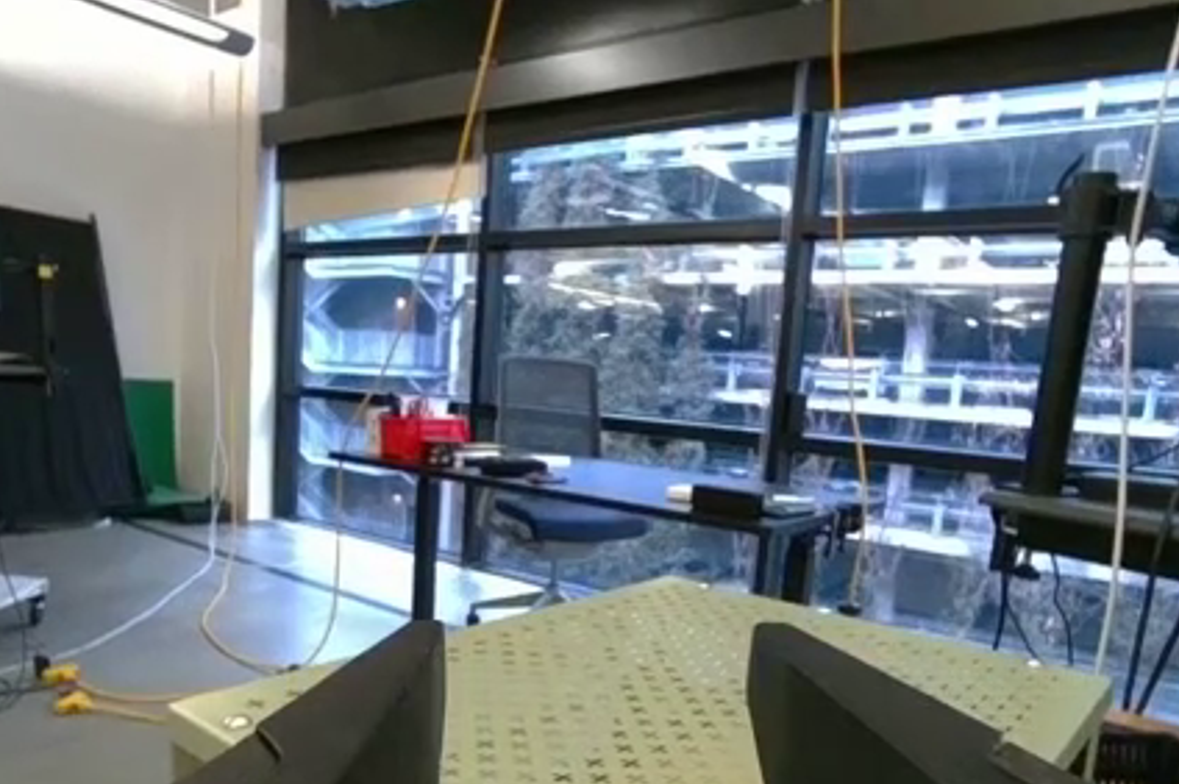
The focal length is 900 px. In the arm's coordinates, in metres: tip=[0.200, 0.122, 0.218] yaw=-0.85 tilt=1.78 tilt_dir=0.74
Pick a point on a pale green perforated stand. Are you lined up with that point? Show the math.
Pale green perforated stand: pixel (671, 735)
Where the gripper would land, going straight down: below the picture
Offset right in the picture ≈ 0.052 m
Offset up in the picture ≈ 0.195 m
Picture right, in the arm's axes = (cos(yaw), sin(yaw)) = (cos(-0.85), sin(-0.85)) = (0.660, -0.751)
Picture up, in the arm's axes = (-sin(yaw), cos(yaw)) = (0.751, 0.660)
Move = offset right · picture right + offset up · picture up = 0.052 · (0.660, -0.751) + 0.195 · (0.751, 0.660) = (0.181, 0.090) m
Goal = tip + move = (0.200, 0.122) + (0.181, 0.090) = (0.381, 0.212) m
Length of the move = √(0.181² + 0.090²) = 0.202 m
Lined up (within 0.02 m)? 0.202 ≥ 0.02, so no
